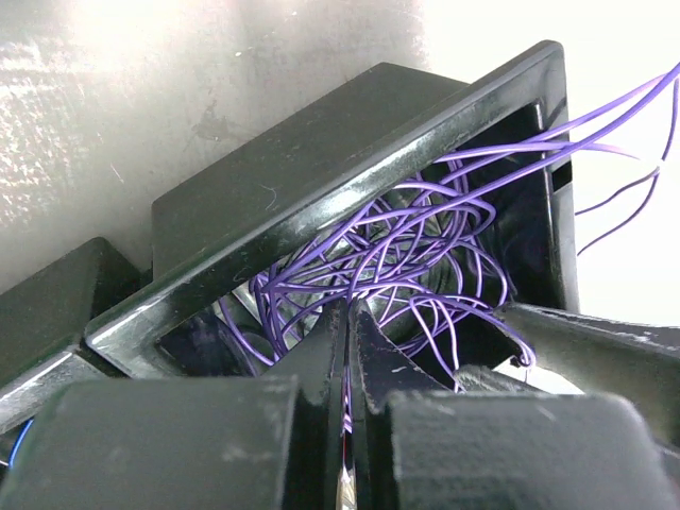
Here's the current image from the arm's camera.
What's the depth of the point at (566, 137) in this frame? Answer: approx. 10.1 centimetres
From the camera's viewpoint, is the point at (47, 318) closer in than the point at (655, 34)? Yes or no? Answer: yes
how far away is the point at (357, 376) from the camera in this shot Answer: approx. 8.0 centimetres
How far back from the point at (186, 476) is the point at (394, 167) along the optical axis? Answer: approx. 6.0 centimetres
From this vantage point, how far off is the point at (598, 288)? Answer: approx. 29.8 centimetres
